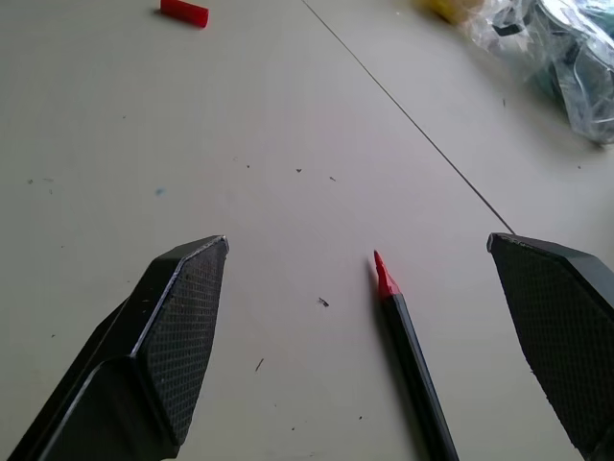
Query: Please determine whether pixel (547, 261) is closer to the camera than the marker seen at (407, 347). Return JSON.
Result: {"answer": true}
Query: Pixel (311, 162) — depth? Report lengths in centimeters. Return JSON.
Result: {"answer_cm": 23.4}
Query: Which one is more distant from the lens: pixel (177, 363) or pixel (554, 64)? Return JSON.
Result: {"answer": "pixel (554, 64)"}
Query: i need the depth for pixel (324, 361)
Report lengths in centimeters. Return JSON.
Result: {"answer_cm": 16.3}
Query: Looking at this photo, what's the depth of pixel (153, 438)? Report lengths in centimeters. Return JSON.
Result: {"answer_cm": 6.6}
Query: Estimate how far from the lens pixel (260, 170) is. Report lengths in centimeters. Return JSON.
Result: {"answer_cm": 21.6}
